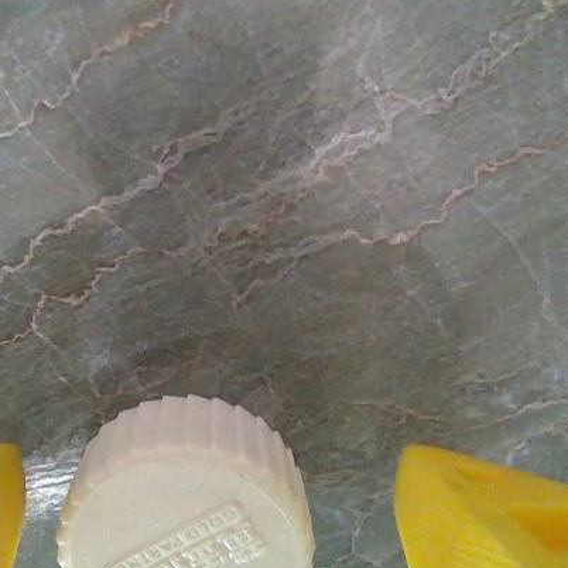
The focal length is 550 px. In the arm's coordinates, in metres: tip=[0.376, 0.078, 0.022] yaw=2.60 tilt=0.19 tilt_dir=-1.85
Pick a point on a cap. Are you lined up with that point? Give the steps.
Cap: at (187, 509)
Spot straight below the gripper: (211, 471)
Error right in the image ≈ -0.004 m
Error up in the image ≈ 0.000 m
Image right, in the arm's axes = (cos(yaw), sin(yaw)) = (cos(2.60), sin(2.60)) = (-0.857, 0.516)
Image up, in the arm's axes = (-sin(yaw), cos(yaw)) = (-0.516, -0.857)
Move = error right × image right + error up × image up = -0.004 × (-0.857, 0.516) + 0.000 × (-0.516, -0.857) = (0.003, -0.002) m
New position = tip + move = (0.376, 0.078) + (0.003, -0.002) = (0.379, 0.076) m
Distance to move = √(0.003² + (-0.002)²) = 0.004 m
Lined up (within 0.02 m)? 0.004 < 0.02, so yes
